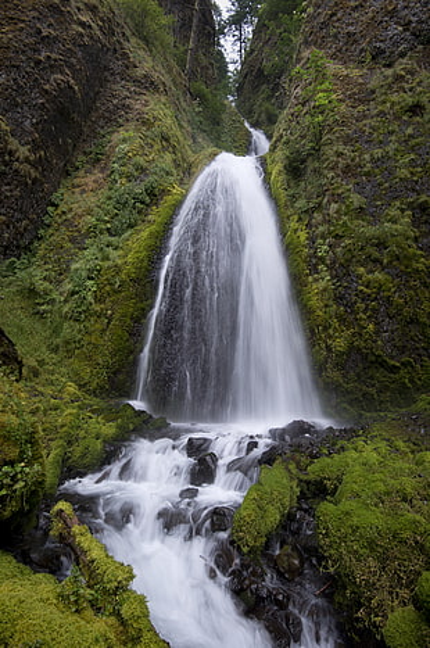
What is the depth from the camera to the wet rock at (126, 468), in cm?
538.7
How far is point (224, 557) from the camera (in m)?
3.688
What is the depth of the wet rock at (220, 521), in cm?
407.0
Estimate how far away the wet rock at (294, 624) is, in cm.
314.3
